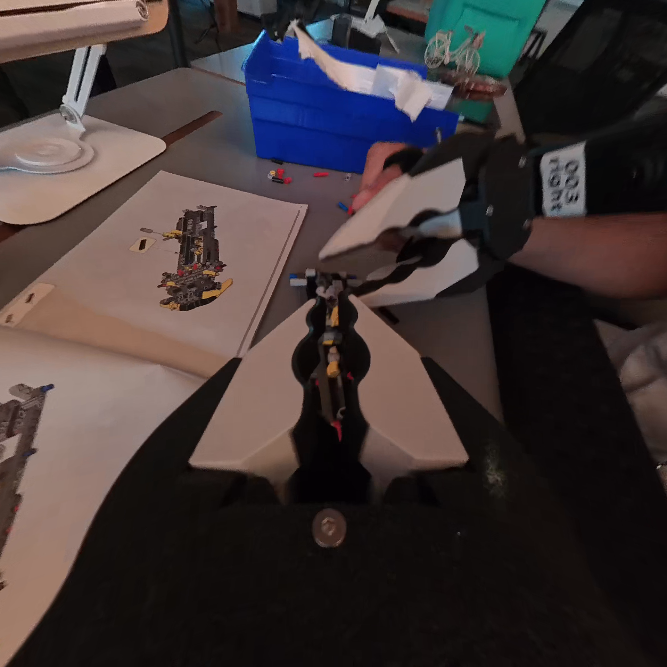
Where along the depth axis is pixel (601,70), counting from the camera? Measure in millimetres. approximately 858 millimetres
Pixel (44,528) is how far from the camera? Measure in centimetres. approximately 15.3 centimetres
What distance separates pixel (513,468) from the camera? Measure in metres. approximately 0.063 metres
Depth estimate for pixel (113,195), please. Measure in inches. approximately 12.6 inches
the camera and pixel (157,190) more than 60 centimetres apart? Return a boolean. false
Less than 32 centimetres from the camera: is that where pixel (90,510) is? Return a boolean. true
